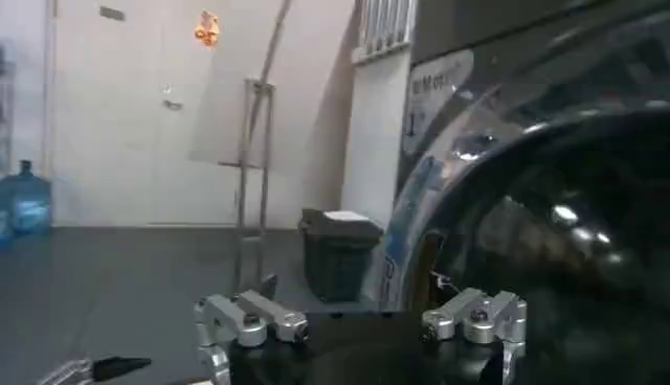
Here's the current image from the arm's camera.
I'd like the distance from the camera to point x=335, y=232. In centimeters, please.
179.7 cm
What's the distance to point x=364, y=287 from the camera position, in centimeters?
199.6 cm
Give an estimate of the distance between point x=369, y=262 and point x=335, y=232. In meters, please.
0.312 m
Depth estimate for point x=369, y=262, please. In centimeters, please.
196.7 cm
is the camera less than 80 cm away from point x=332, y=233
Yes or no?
no
